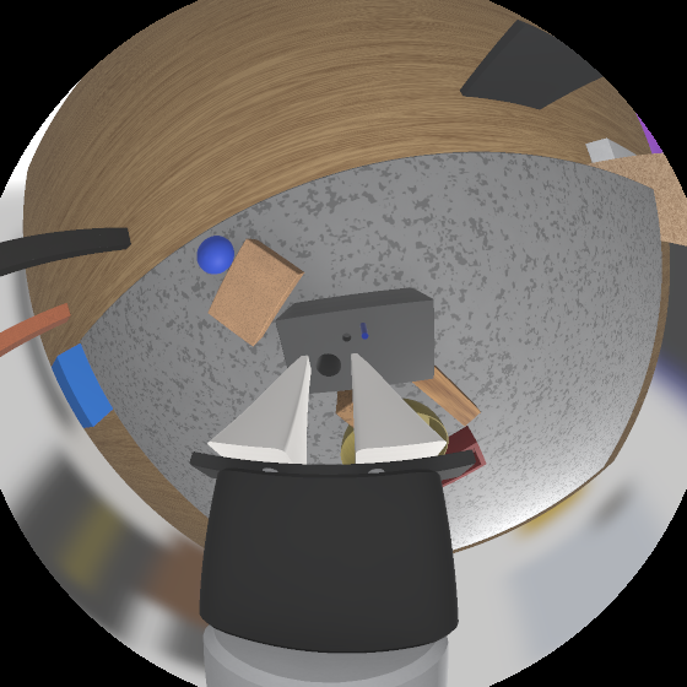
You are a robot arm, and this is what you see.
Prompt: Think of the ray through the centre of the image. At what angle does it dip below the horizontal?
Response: 69 deg

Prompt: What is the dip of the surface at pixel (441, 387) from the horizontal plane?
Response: 1 deg

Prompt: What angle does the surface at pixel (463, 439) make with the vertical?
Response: 0 deg

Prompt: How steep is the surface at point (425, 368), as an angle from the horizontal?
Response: 0 deg

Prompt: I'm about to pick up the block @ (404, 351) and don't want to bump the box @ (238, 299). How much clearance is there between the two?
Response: 1 cm

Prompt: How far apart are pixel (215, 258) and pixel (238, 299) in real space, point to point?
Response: 5 cm

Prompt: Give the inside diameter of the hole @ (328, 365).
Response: 2 cm

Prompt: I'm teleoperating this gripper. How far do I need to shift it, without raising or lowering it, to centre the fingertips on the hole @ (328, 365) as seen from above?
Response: 3 cm

